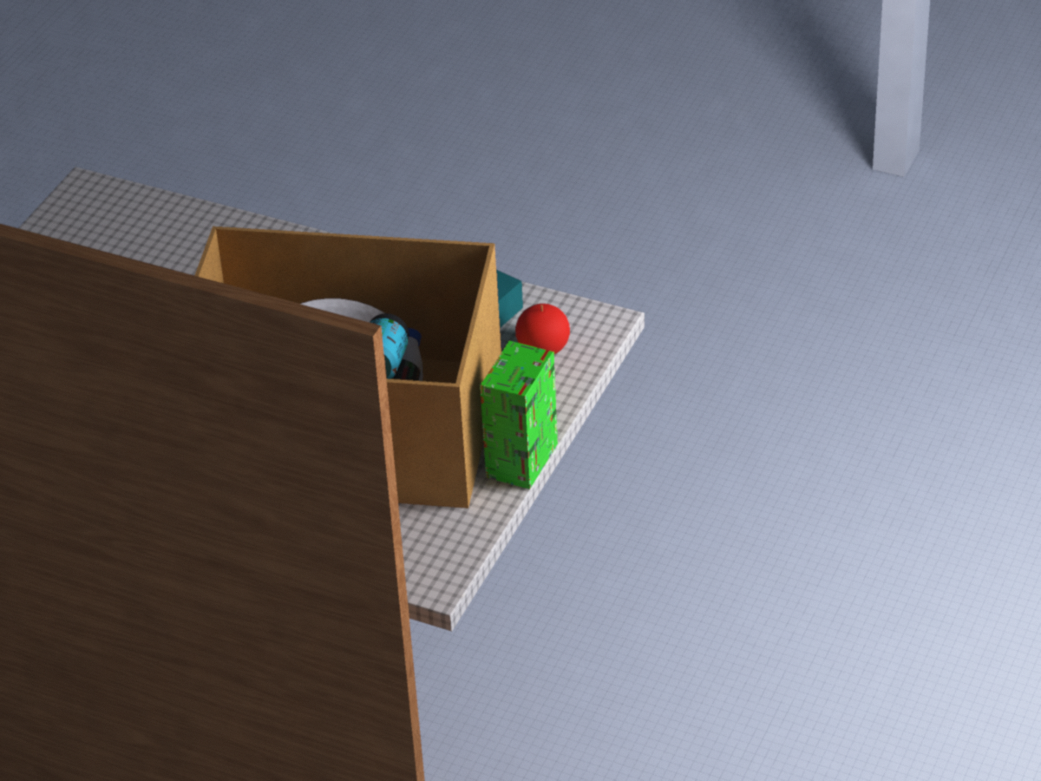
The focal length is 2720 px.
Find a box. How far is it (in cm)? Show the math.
Position in the image: (519, 414)
Edge pixels: (515, 342), (521, 486)
Size in the image = sqrt((521 - 515)^2 + (486 - 342)^2) = 144 px
True size: about 19.7 cm
Depth = focal length * true size / size in the image = 2720 * 19.7 / 144 = 372.1 cm
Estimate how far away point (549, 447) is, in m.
3.736
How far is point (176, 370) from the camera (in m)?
3.217
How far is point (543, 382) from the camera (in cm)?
364.4
